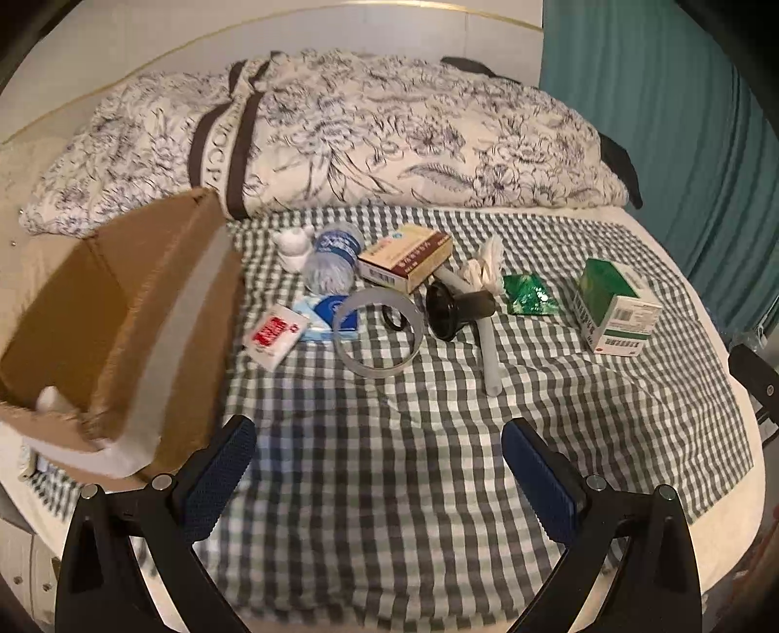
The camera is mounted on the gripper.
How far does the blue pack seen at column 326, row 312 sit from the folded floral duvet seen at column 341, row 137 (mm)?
About 335mm, straight-line.
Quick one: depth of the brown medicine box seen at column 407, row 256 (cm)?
The camera is 32.9cm from the brown medicine box seen at column 407, row 256.
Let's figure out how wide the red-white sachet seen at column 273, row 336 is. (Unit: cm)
I'd say 6.3cm.
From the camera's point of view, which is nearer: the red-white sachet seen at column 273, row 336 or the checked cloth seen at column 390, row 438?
The closer one is the checked cloth.
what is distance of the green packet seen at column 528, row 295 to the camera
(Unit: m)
It's roughly 0.310m from the lens.
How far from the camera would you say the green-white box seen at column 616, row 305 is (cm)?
It's 22.6cm away.
